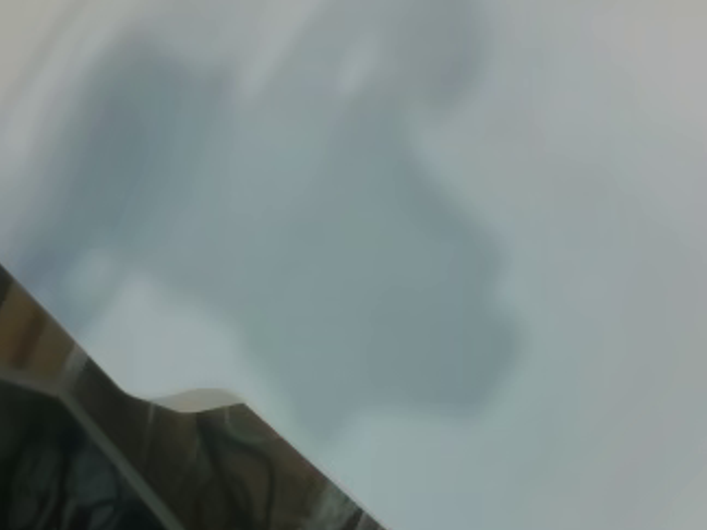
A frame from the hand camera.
What is the depth value of pixel (583, 360)? No need to be exact. Answer: 316 millimeters from the camera.
Tell me the distance between the camera and pixel (313, 430). No need to be exact. Answer: Maybe 378 millimeters.
Compute the depth of pixel (537, 40) in camera coordinates. No need to be exact. Answer: It's about 367 millimeters away.
which is nearer, pixel (40, 483) or pixel (278, 142) Answer: Pixel (278, 142) is the nearer one.
Pixel (164, 164) vs pixel (697, 140): is the first one nearer the camera? Return a boolean. Answer: False
